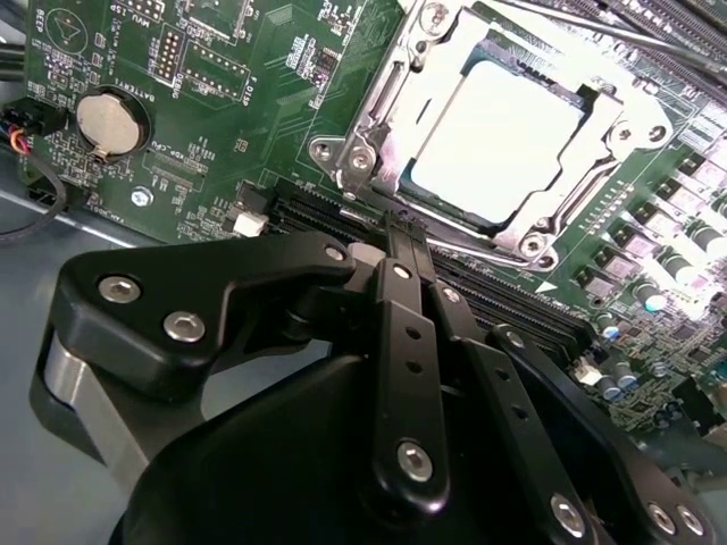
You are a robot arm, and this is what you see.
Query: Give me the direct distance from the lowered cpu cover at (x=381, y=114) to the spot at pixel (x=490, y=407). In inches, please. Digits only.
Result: 3.7
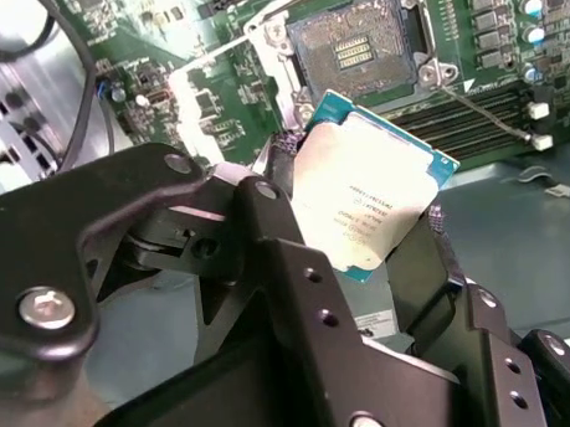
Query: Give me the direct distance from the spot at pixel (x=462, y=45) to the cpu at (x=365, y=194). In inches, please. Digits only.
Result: 6.1
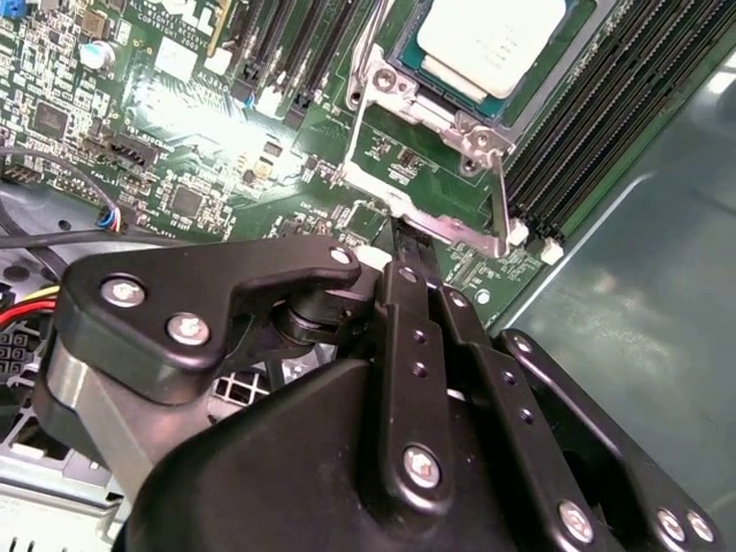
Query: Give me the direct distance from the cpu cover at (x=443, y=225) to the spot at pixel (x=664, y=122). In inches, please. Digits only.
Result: 4.4
